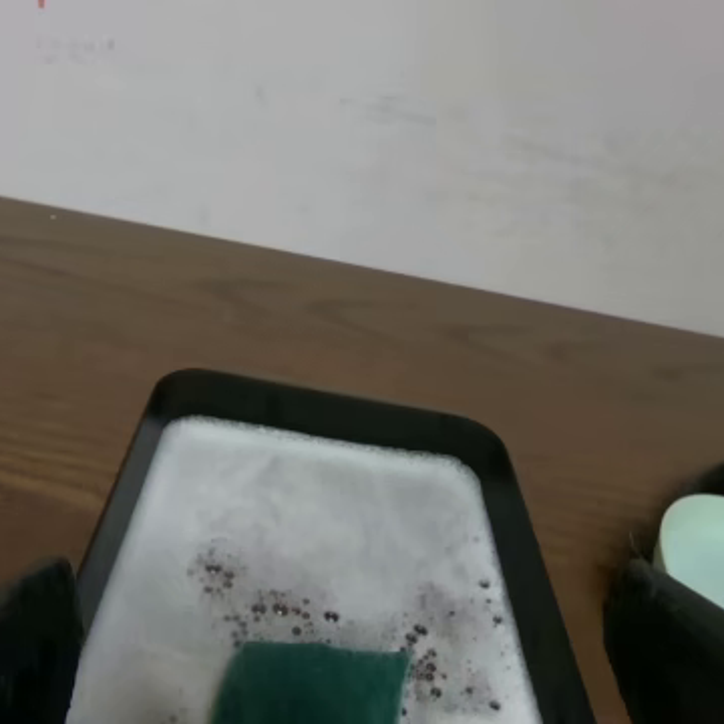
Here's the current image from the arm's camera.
(1) Measure how far the green sponge at pixel x=292, y=682 is from the gripper's fingertips. Measure in metres. Roughly is fine.
Solution: 0.15 m, roughly.
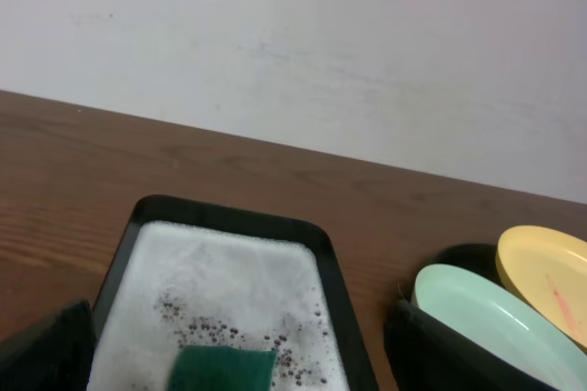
(2) Measure how far the green sponge at pixel x=211, y=368 is from the gripper's fingertips. Measure in metres. Roughly is fine.
Solution: 0.15 m, roughly.
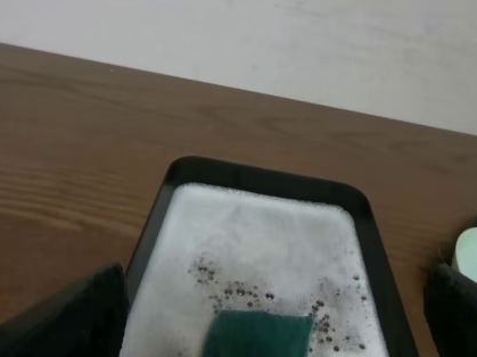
(3) Measure how far the green sponge at pixel x=247, y=333 is from the gripper's fingertips. Measure in metres. Roughly is fine.
Solution: 0.15 m, roughly.
